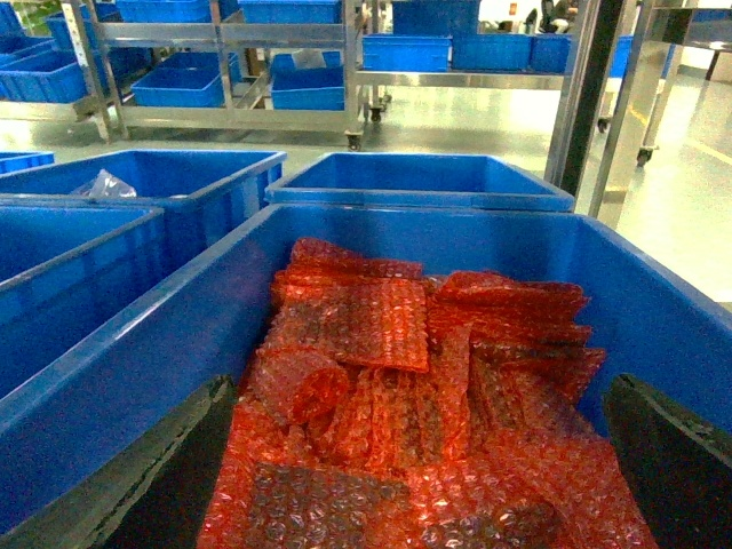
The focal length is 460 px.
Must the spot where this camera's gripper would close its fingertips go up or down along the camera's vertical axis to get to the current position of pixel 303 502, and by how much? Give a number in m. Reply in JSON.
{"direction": "down", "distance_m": 0.084}

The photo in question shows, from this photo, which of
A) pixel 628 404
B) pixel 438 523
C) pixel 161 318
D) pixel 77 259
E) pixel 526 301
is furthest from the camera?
pixel 526 301

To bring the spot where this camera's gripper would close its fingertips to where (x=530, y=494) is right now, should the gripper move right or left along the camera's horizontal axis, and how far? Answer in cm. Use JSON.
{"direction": "right", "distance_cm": 7.1}

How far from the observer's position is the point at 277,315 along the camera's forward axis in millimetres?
423

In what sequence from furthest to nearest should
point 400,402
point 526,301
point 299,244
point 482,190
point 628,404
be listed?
point 482,190 > point 299,244 > point 526,301 > point 400,402 > point 628,404

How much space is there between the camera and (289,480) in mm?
235

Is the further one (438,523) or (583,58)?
(583,58)

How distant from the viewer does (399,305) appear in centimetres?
41.2

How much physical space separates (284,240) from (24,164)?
75.1 centimetres

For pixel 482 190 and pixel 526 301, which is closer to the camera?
pixel 526 301

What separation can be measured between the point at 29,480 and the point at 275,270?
12.18 inches

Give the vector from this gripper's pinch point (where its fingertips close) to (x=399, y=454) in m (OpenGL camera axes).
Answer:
(0.007, -0.081, -0.179)

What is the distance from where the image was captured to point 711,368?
0.261 metres

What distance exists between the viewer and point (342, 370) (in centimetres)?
31.8

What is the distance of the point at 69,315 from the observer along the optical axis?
1.195 feet

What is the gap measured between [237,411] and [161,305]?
0.076 metres

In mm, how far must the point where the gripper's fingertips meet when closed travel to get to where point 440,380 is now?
252

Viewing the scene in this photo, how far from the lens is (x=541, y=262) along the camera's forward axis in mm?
512

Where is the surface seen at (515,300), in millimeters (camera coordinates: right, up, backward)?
(132, -14, -425)

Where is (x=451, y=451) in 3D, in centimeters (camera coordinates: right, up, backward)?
(4.7, -9.9, -27.3)

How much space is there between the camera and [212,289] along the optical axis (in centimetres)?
33.5

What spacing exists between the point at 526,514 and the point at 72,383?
0.719ft

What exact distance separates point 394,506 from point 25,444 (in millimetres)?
166

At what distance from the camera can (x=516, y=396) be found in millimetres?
360

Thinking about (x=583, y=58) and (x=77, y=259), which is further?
(x=583, y=58)

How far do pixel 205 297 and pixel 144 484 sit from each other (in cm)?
26.9

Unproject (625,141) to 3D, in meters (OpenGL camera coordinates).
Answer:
(0.391, 0.224, -0.706)
